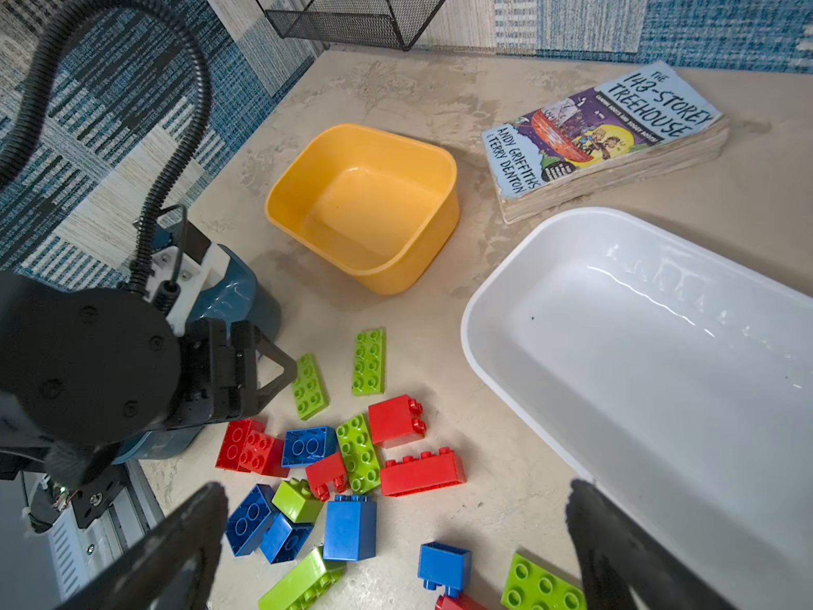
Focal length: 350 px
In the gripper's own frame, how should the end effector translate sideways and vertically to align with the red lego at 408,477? Right: 0.3 inches, then down: 6.1 inches
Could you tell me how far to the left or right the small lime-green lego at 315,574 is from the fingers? Left: 2.7 inches
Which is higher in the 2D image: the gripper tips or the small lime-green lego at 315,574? The gripper tips
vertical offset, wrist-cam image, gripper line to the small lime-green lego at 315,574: Down: 8.5 inches
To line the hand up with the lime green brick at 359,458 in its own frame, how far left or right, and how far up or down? Left: 1.5 inches, then down: 7.0 inches
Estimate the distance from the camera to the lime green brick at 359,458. 13.1 inches
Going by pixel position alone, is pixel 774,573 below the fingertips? Yes
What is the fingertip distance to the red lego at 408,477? 8.2 inches
